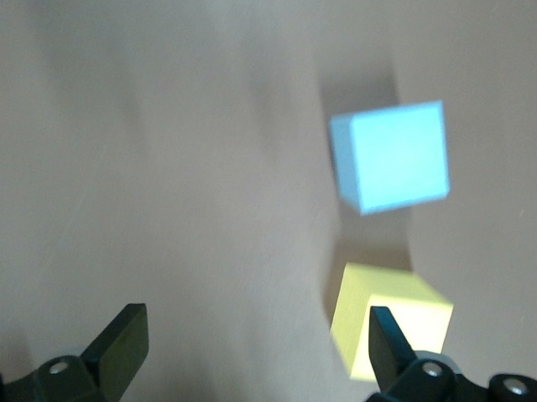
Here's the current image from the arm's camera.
In the tool frame, the light blue cube is offset from the fingertips by 8 cm to the right, 8 cm up and 8 cm forward.
The gap between the jaw tips and the yellow block is about 14 cm.
